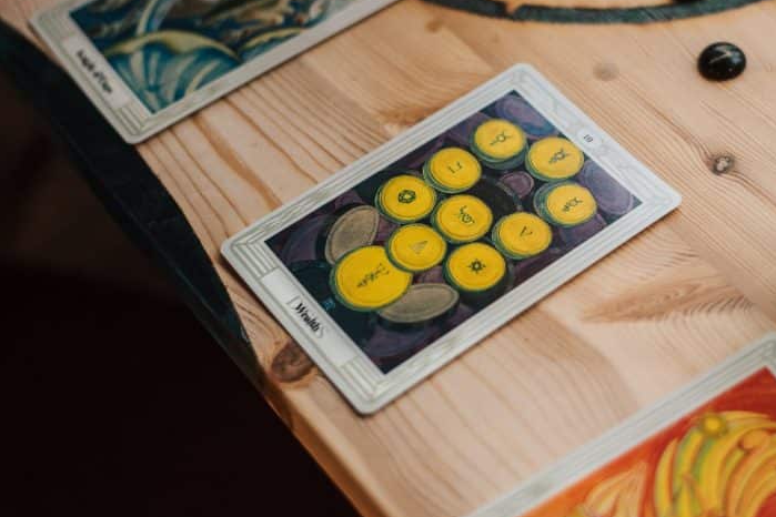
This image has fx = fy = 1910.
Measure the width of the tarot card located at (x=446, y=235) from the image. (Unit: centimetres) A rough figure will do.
Approximately 6 centimetres.
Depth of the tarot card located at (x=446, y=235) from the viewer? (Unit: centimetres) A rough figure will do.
Approximately 52 centimetres.
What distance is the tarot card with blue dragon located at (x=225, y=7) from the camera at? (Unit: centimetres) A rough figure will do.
Approximately 59 centimetres.
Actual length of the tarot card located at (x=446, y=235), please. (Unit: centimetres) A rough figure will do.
Approximately 11 centimetres.
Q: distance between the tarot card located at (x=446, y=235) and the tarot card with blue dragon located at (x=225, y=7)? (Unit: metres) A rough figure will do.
Approximately 0.12 metres.
